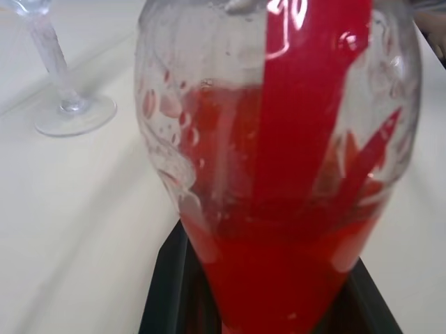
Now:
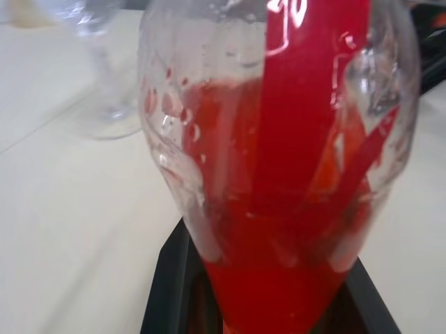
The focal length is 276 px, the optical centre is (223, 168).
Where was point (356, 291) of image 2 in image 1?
on the gripper
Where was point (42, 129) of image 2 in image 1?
out of view
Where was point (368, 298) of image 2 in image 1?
on the gripper
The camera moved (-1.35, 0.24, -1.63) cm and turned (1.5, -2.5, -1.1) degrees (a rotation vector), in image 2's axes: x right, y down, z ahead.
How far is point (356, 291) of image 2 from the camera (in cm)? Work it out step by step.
In image 1: it moves with the camera, so can't triangulate
Depth by eye ≈ 6.2 cm
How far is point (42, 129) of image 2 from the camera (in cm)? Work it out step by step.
In image 1: out of view, so can't triangulate
Depth by eye ≈ 26.8 cm
